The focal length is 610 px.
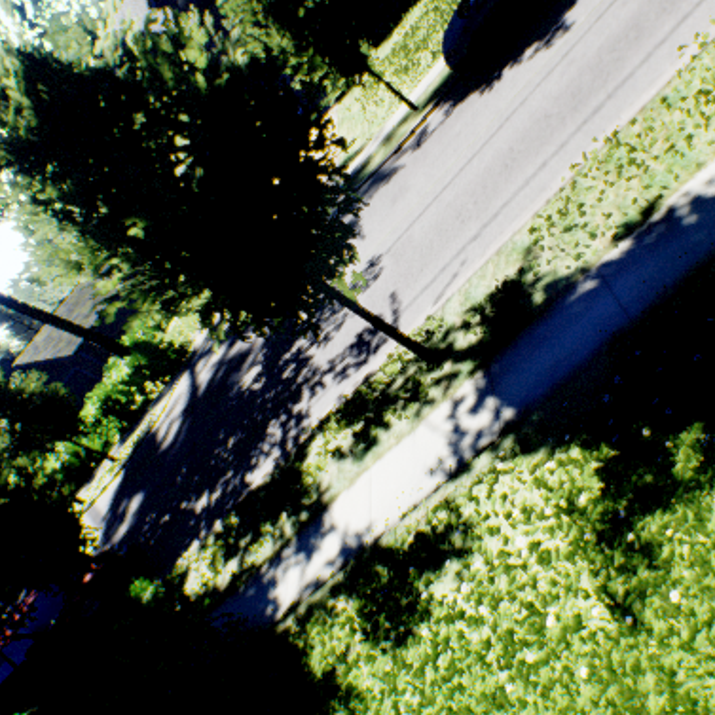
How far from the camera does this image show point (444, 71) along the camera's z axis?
1660cm

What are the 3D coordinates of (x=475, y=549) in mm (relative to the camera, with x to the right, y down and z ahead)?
(1142, 1764, 5860)

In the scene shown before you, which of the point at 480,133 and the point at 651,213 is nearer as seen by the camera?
the point at 651,213

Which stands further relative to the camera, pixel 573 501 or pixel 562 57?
pixel 562 57

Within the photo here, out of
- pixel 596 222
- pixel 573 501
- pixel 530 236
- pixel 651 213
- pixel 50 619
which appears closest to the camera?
pixel 573 501

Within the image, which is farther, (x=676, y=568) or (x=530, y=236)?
(x=530, y=236)

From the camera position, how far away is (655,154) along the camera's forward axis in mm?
6380

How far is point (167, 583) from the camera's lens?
41.9 ft

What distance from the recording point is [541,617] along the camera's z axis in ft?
15.4

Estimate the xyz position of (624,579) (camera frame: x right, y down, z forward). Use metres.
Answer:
(1.88, 1.53, 4.22)

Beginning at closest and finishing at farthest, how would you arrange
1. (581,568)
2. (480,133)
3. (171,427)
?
(581,568) → (480,133) → (171,427)

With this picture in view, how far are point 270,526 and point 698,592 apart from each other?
7.50 meters

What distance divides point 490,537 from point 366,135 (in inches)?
707

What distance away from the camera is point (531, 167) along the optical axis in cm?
910

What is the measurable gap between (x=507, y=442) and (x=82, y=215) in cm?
511

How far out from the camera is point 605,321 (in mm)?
5811

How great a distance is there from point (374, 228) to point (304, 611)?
8953 mm

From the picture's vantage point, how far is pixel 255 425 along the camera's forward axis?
46.1 feet

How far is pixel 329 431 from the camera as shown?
10.1 meters

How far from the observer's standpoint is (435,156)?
531 inches

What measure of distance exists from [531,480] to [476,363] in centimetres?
211

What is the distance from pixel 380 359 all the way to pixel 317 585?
363cm

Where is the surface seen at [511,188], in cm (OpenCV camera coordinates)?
(251, -275, 935)
